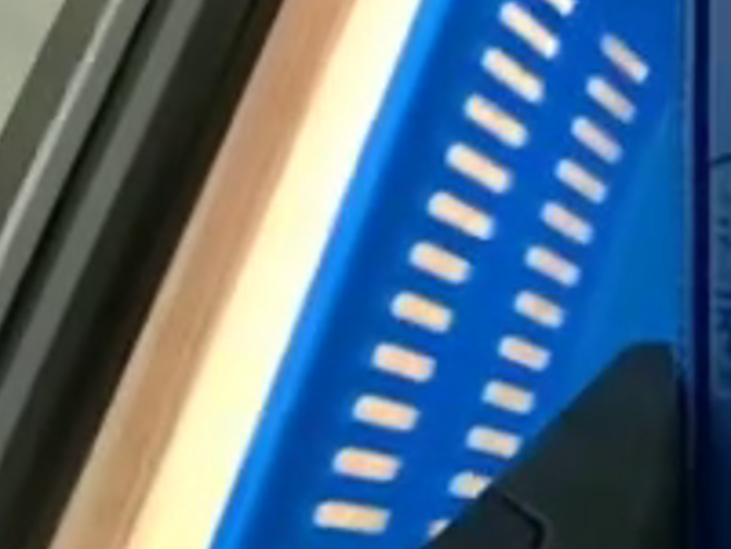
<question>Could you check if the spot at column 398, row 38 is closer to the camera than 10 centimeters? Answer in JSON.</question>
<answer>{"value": false}</answer>
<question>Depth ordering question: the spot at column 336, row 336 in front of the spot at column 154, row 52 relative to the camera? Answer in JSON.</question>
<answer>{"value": true}</answer>
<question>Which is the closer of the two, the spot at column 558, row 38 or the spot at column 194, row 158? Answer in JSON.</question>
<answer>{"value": "spot at column 558, row 38"}</answer>
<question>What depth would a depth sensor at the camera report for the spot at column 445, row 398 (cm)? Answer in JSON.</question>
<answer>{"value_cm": 16.8}</answer>
